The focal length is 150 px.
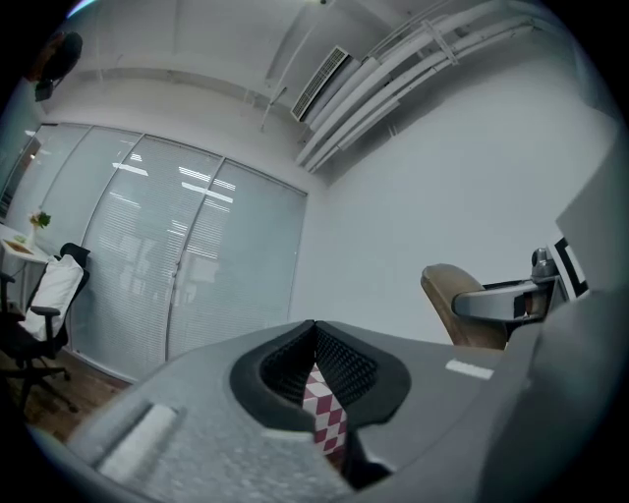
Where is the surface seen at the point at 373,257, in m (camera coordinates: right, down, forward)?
(0.459, 0.060, 1.096)

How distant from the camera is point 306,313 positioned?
150.8cm

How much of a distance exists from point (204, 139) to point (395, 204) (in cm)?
206.9

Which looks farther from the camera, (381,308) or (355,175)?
(355,175)

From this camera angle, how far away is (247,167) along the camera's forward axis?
1.449 metres

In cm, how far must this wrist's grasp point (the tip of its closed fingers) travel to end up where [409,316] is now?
90.8

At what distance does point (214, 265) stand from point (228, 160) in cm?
113.8

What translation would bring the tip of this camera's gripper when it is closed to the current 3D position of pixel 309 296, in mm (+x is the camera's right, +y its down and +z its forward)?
(-64, 447, 1457)

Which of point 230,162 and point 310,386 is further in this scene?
point 230,162

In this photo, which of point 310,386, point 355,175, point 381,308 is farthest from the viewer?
point 355,175

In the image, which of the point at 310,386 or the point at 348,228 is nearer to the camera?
the point at 310,386

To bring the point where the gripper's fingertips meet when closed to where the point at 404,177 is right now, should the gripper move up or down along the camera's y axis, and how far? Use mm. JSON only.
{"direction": "up", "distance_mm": 633}

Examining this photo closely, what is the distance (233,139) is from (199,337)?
2.111 metres

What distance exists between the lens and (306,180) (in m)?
1.851

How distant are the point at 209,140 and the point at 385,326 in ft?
7.928

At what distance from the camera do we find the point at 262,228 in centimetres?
145.8

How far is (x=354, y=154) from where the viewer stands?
170.2 cm

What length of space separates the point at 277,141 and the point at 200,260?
175.4 centimetres

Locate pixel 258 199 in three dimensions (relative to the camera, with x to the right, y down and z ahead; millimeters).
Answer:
(-589, -537, 1485)

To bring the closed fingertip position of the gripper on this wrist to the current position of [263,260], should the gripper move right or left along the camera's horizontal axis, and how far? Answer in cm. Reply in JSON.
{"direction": "left", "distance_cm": 50.1}

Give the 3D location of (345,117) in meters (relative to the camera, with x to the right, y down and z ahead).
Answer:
(0.318, -1.361, 1.202)

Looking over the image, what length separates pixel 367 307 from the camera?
1022 millimetres

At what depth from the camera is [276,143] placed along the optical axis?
170.7 cm

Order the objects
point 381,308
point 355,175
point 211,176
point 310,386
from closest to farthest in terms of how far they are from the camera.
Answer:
point 310,386, point 381,308, point 211,176, point 355,175

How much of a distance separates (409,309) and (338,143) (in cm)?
173.5

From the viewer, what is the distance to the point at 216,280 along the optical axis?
1145mm

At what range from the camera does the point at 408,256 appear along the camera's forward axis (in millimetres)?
862
